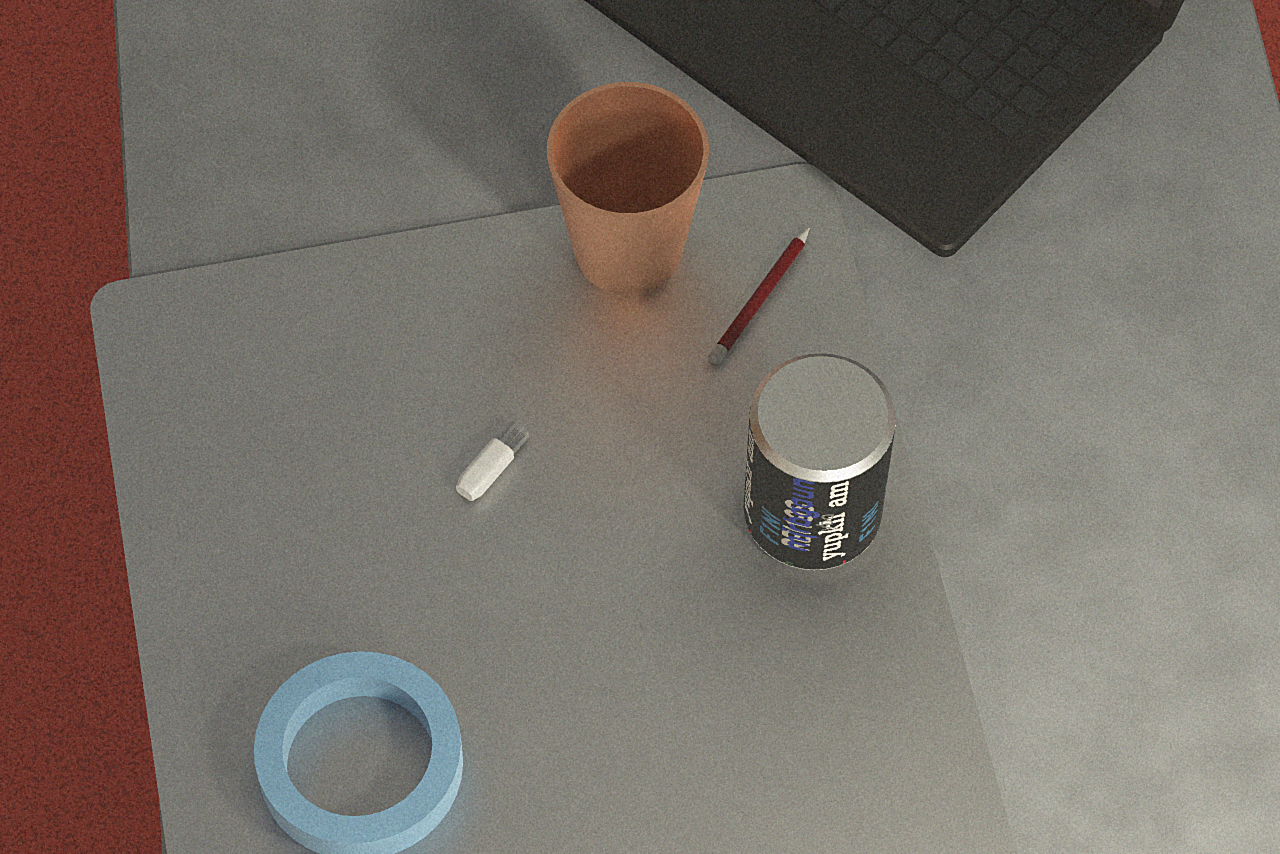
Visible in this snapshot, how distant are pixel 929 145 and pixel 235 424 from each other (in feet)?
1.38

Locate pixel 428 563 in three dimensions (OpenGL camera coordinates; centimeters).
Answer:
(-11.2, -7.2, -170.0)

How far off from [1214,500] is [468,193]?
0.45m

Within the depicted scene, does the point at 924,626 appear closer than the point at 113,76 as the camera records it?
Yes

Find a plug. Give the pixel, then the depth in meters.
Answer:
[491, 461], 1.715 meters

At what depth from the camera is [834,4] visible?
1.86 meters

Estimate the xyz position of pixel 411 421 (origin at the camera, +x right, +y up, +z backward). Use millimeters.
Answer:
(-124, 3, -1740)

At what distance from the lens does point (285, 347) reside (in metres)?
1.76

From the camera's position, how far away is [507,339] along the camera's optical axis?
1.76 m

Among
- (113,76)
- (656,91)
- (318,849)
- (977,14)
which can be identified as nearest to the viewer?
(318,849)

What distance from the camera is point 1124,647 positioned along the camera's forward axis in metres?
1.68

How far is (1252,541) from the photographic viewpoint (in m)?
1.71

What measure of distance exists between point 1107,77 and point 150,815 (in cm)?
103.3

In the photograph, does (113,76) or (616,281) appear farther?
(113,76)

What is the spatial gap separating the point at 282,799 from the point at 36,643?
975mm

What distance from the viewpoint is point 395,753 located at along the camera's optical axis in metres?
1.65

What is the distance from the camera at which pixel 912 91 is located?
6.010 ft

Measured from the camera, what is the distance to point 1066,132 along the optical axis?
71.68 inches
